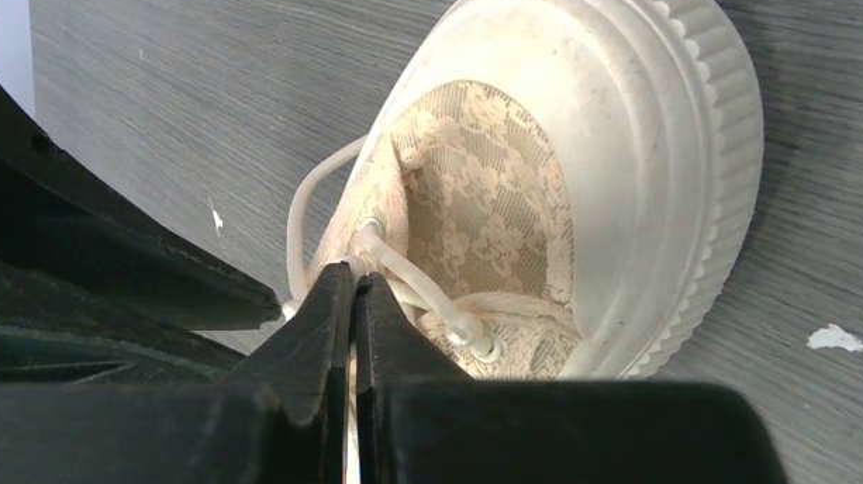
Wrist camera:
Q1. Camera view: the shoe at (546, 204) left or right of the gripper?
A1. right

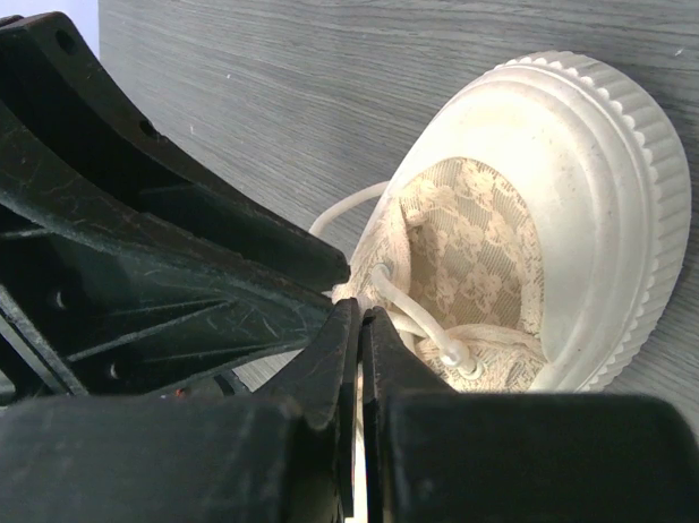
Q2. Camera view: the shoe left or right of the gripper?
A2. right

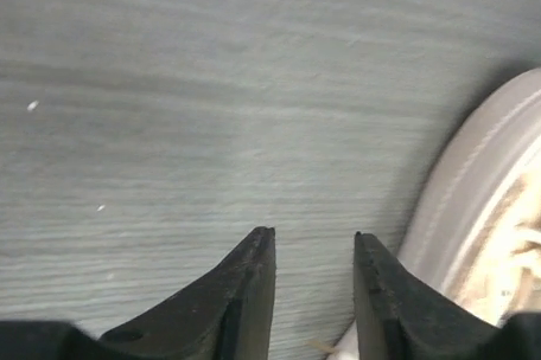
Q3. Camera view: the shoe left or right of the gripper?
A3. right

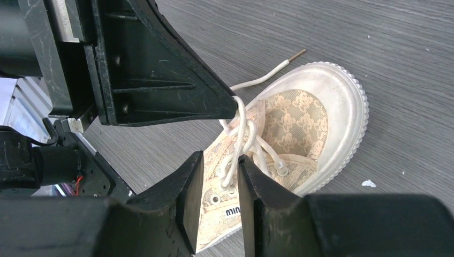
Q4. Camera view: the shoe left or right of the gripper?
A4. right

